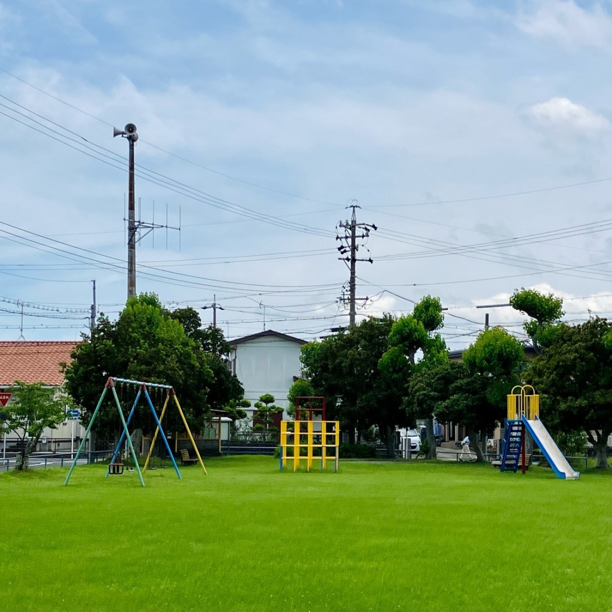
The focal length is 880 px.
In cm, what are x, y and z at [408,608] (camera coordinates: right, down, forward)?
(98, 288, 836)

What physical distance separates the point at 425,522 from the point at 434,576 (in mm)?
4357

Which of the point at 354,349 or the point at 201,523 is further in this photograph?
the point at 354,349

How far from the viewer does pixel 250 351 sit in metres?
60.4

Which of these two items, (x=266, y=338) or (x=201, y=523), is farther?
(x=266, y=338)

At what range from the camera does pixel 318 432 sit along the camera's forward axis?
104ft

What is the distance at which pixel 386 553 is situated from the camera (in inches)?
428

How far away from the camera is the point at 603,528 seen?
13.6 meters

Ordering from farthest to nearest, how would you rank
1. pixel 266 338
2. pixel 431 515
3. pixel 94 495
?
pixel 266 338 > pixel 94 495 > pixel 431 515

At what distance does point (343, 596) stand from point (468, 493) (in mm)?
11940

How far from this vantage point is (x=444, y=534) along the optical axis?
1246cm

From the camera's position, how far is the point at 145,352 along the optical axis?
33.2 metres

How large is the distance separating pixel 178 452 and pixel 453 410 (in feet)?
39.7

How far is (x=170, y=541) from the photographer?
1171cm

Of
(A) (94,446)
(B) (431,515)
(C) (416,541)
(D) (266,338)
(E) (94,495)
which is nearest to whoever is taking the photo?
(C) (416,541)

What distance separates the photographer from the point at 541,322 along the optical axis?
35.2 meters

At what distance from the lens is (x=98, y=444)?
130 feet

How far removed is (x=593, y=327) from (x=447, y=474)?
8259mm

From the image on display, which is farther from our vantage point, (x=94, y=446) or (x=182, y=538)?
(x=94, y=446)

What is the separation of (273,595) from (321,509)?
6964 millimetres

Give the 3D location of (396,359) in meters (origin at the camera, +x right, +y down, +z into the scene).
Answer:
(4.10, 2.42, 39.72)

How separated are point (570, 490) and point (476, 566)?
42.7 feet

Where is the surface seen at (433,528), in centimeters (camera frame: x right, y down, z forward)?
(191, 332, 1312)
